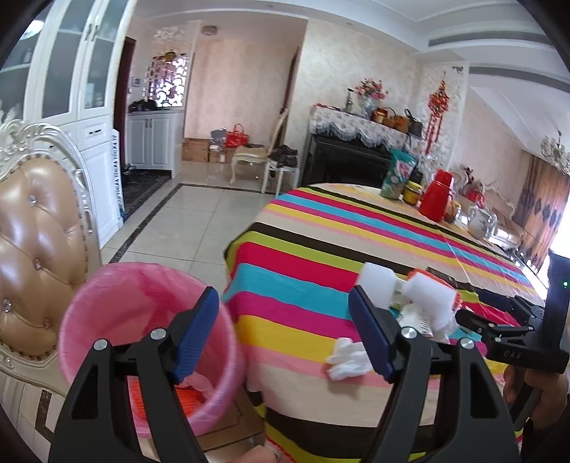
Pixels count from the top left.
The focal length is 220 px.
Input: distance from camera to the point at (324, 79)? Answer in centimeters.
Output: 225.2 centimeters
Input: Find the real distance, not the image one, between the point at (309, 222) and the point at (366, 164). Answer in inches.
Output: 86.1 inches
